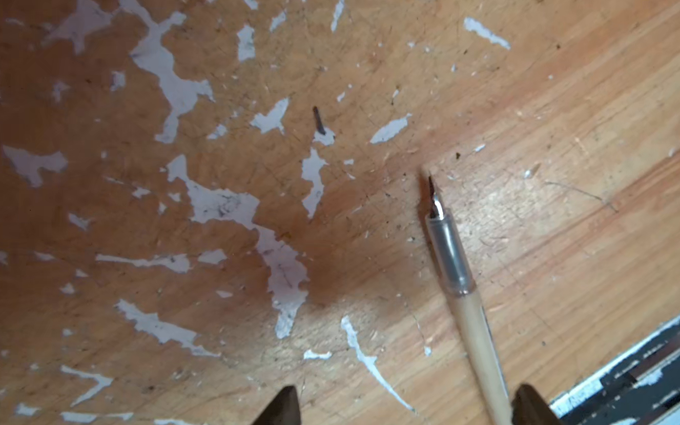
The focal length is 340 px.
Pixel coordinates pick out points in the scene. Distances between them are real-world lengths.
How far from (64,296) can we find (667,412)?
10.66 inches

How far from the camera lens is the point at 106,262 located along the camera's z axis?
0.443 ft

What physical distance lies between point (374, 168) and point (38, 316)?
12.3 centimetres

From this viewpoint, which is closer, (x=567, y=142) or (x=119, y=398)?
(x=567, y=142)

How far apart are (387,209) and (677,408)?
0.610ft

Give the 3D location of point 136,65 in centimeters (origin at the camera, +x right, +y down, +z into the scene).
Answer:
(-6.2, -4.3, 12.2)

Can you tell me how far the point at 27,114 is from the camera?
0.12m

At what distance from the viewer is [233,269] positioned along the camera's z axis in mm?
135

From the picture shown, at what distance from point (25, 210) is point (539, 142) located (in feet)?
0.58

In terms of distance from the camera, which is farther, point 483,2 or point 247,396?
point 247,396

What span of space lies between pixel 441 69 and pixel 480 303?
0.09 meters

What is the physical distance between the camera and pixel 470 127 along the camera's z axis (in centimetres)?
12.2

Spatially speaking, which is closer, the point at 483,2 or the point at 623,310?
the point at 483,2

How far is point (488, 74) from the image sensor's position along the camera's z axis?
118 millimetres

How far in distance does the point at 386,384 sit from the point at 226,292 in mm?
72

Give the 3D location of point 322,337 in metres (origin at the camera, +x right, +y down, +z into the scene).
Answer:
(-0.006, 0.045, 0.140)

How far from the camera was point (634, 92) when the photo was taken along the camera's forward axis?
117 mm

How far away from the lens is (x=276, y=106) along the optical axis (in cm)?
12.3

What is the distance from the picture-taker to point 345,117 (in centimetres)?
12.3

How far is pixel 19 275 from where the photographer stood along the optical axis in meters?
0.14

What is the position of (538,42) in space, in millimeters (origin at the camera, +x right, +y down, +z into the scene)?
(73, -58, 115)
